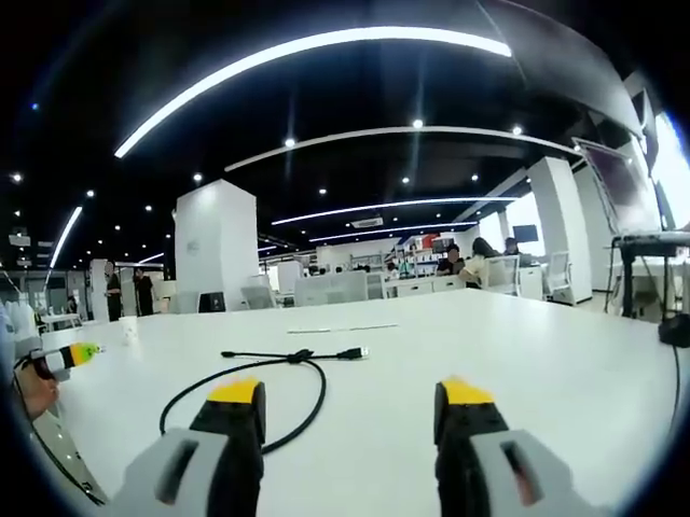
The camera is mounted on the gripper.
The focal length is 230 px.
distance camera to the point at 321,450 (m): 0.14
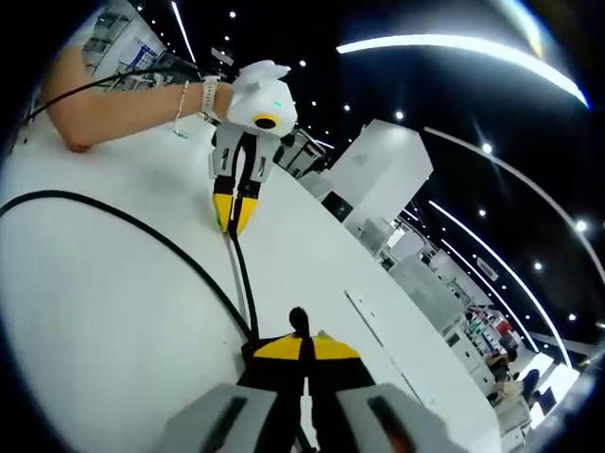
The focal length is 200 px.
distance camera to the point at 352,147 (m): 3.23
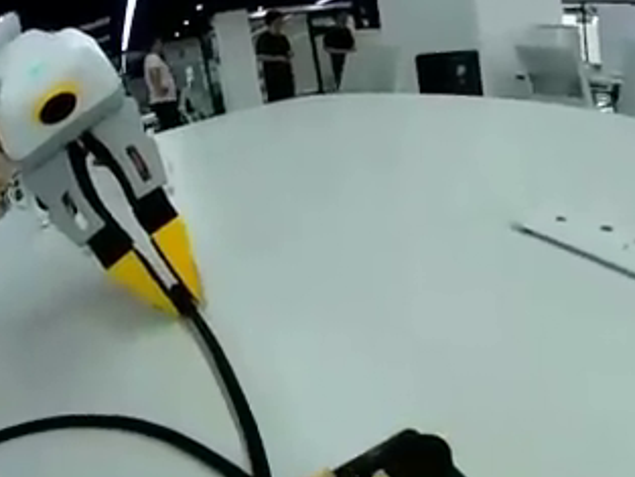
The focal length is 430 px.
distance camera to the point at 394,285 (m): 0.24
